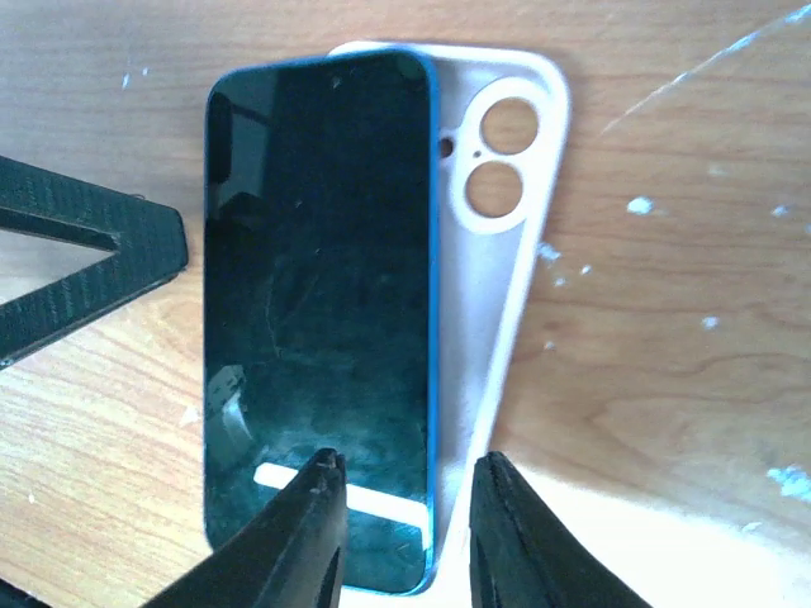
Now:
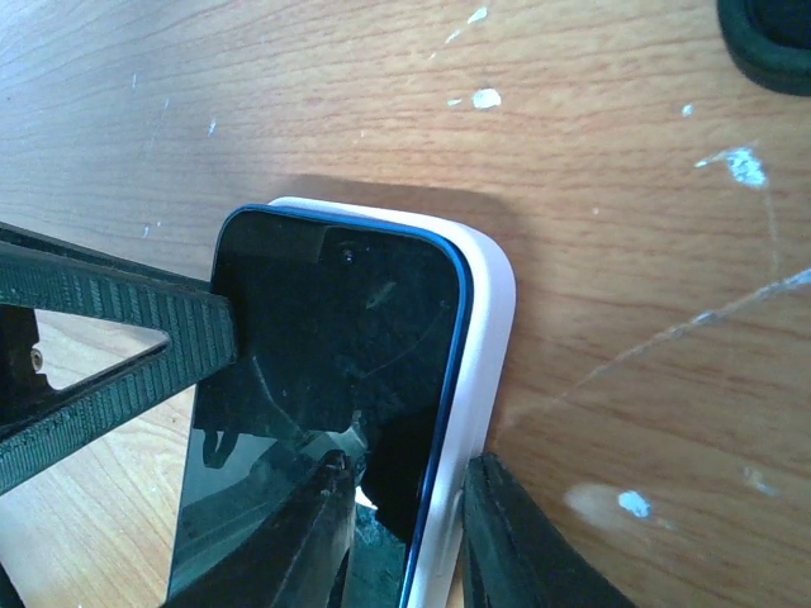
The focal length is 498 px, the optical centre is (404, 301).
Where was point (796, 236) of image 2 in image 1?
[734, 21]
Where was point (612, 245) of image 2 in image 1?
[620, 39]
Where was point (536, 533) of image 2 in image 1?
on the gripper
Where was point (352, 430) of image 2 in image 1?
moved
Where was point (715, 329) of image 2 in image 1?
[688, 84]
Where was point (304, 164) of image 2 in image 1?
[342, 0]
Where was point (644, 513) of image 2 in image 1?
[647, 210]
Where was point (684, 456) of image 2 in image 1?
[671, 166]
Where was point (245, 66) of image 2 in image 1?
out of view
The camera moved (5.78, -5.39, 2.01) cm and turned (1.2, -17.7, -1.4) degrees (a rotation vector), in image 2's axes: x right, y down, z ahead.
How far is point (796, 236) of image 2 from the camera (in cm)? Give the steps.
In image 1: (734, 21)
Lens distortion: small
Corrected for the turn = (734, 21) rotated by (-1.2, 17.7, 1.4) degrees = (1026, -42)
Parallax in y = -42 - 236 = -278 px
Pixels from centre = -42 - 301 = -343 px
Depth = (focal length × move down - pixels from centre × move ahead) / parallax = (498 × (-5.39) - (-343) × 2.01) / (-278) = (-2684.22 - (-689.43)) / (-278) = -1994.79 / (-278) = 7.2 cm
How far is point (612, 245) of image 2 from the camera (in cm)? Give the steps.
In image 1: (620, 39)
Lens distortion: small
Corrected for the turn = (620, 39) rotated by (-1.2, 17.7, 1.4) degrees = (843, 5)
Parallax in y = 5 - 245 = -240 px
Pixels from centre = 5 - 301 = -296 px
Depth = (focal length × move down - pixels from centre × move ahead) / parallax = (498 × (-5.39) - (-296) × 2.01) / (-240) = (-2684.22 - (-594.96)) / (-240) = -2089.26 / (-240) = 8.7 cm
